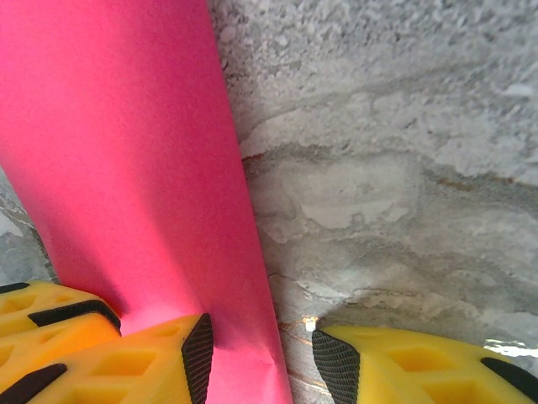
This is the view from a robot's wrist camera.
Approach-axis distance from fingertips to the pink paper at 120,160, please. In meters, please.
The forward distance from the fingertips along the approach axis to the pink paper at 120,160 is 0.010 m.
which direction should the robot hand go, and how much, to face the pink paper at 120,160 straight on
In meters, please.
To face the pink paper at 120,160 head-on, the hand should translate 0.039 m to the left and 0.046 m up.
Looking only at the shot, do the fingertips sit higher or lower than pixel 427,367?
The fingertips are higher in the shot.
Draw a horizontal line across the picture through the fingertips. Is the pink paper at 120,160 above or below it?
The pink paper at 120,160 appears above the fingertips in the picture.
